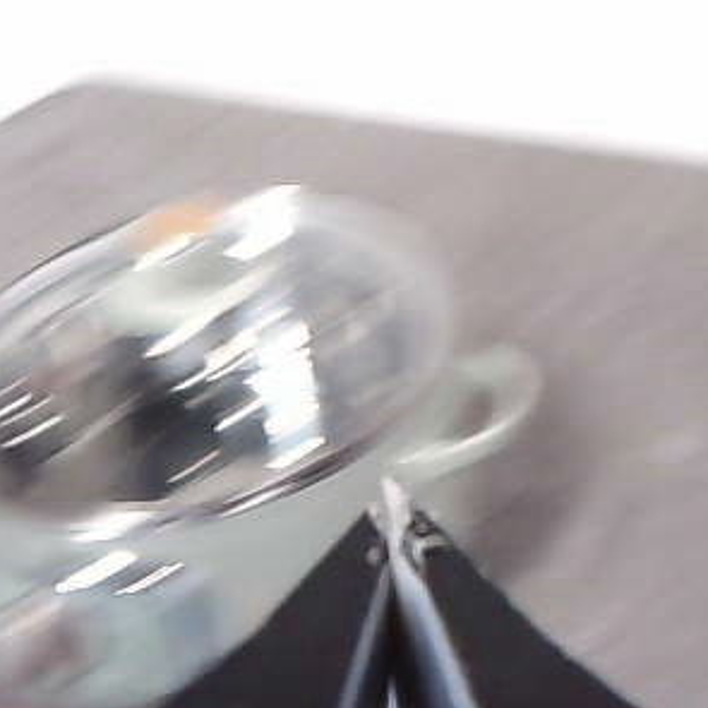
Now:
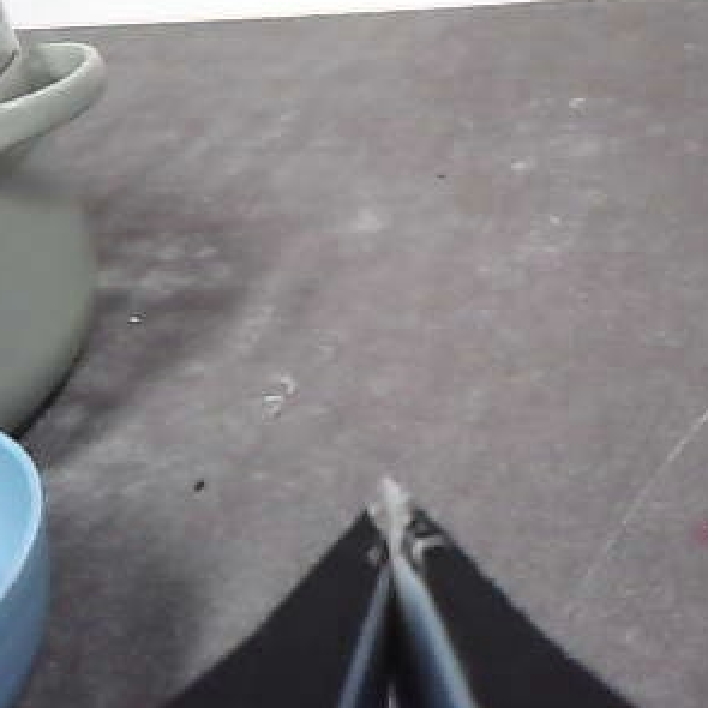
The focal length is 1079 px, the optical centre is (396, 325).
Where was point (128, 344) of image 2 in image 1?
[484, 542]
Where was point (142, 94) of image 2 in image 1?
[486, 234]
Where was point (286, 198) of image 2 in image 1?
[612, 400]
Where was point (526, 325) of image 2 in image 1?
out of view
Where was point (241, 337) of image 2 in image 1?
[574, 559]
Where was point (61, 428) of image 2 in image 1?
hidden
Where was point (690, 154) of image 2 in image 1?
out of view
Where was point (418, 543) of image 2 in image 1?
on the gripper
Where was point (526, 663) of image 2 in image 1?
on the gripper
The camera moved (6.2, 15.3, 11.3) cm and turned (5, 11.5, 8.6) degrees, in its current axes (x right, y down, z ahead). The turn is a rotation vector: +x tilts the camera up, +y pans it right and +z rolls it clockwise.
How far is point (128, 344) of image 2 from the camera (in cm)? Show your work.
In image 1: (484, 542)
Lens distortion: small
Corrected for the turn = (484, 542) rotated by (-5, -11.5, -8.6) degrees = (306, 642)
Disparity in y = 642 - 344 = 298 px
Pixels from centre = 642 - 325 = 317 px
Depth = (focal length · move down - pixels from centre · move ahead) / disparity = (1079 · 15.3 - 317 · 11.3) / 298 = (16508.7 - 3582.1) / 298 = 12926.6 / 298 = 43.4 cm
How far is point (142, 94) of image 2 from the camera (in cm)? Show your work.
In image 1: (486, 234)
Lens distortion: small
Corrected for the turn = (486, 234) rotated by (-5, -11.5, -8.6) degrees = (262, 332)
Disparity in y = 332 - 94 = 238 px
Pixels from centre = 332 - 325 = 7 px
Depth = (focal length · move down - pixels from centre · move ahead) / disparity = (1079 · 15.3 - 7 · 11.3) / 238 = (16508.7 - 79.1) / 238 = 16429.6 / 238 = 69.0 cm
